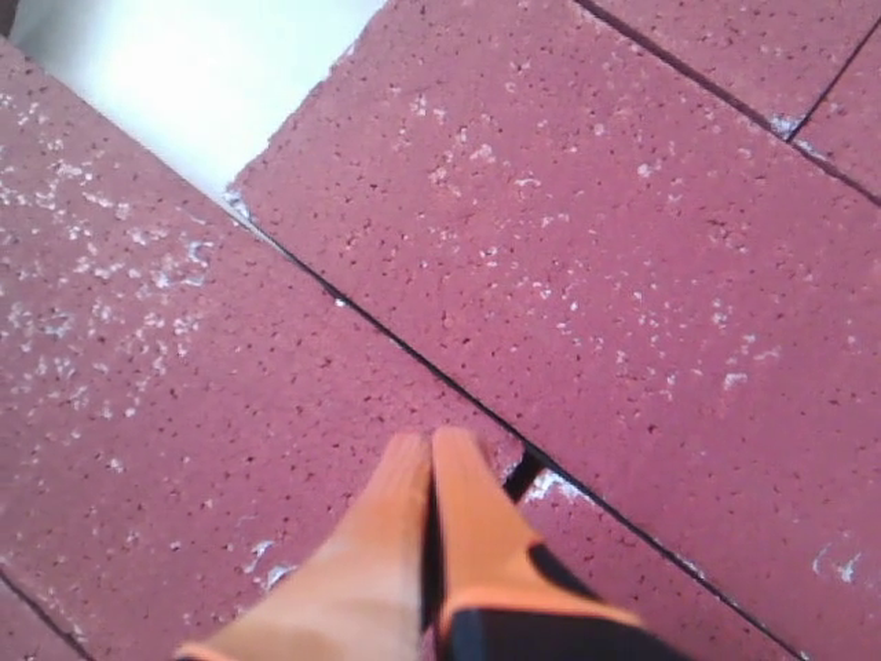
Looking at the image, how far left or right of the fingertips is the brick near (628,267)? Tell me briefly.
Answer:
From here, 5.8 centimetres right.
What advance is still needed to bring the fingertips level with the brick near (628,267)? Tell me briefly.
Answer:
About 9.2 centimetres along the axis.
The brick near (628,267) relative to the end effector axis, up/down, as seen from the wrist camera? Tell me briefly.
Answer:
1.0 centimetres up in the tool frame.
